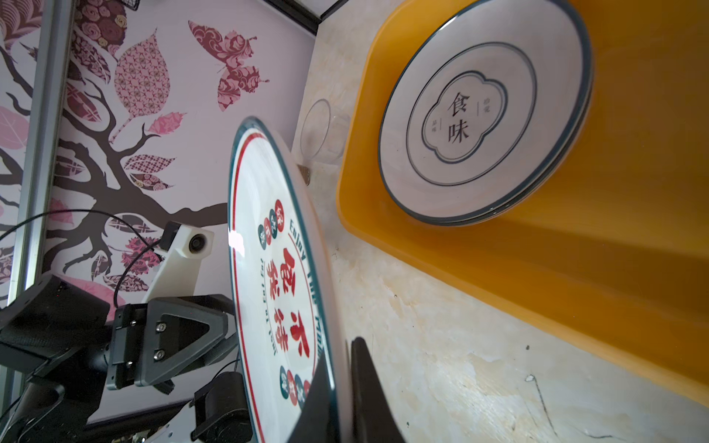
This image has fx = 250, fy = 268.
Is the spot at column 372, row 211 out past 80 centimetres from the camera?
no
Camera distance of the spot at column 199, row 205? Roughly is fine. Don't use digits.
sixty-two centimetres
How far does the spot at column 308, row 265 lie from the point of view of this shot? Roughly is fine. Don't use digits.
seven centimetres
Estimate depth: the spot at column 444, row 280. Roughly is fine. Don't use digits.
nineteen centimetres
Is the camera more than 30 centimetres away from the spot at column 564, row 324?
no
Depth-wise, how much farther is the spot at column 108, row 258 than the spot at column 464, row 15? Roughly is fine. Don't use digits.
thirty centimetres
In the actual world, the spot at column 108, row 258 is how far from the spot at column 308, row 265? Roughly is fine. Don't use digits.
sixty-nine centimetres
